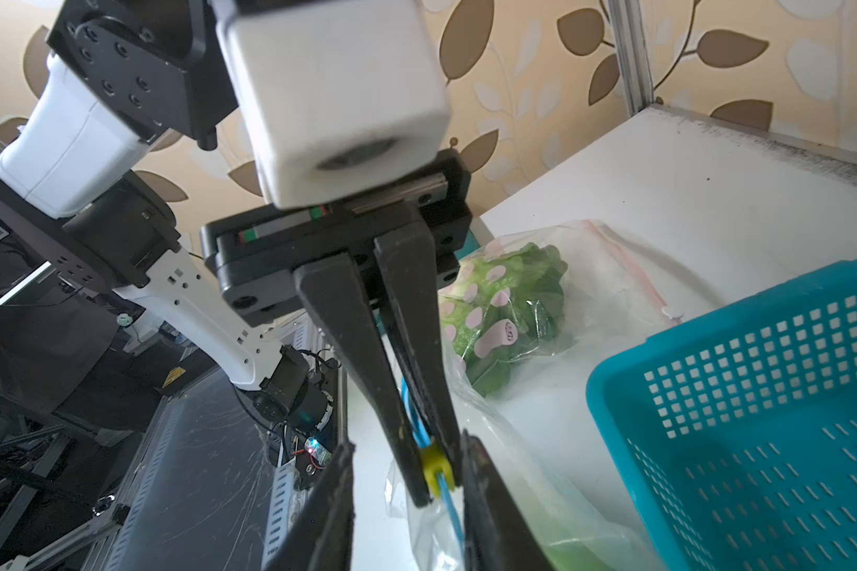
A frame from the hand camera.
Estimate depth: the teal basket located at <743, 413>. Answer in millimetres.
291 millimeters
left or right to line up w/ the teal basket located at <743, 413>?
right
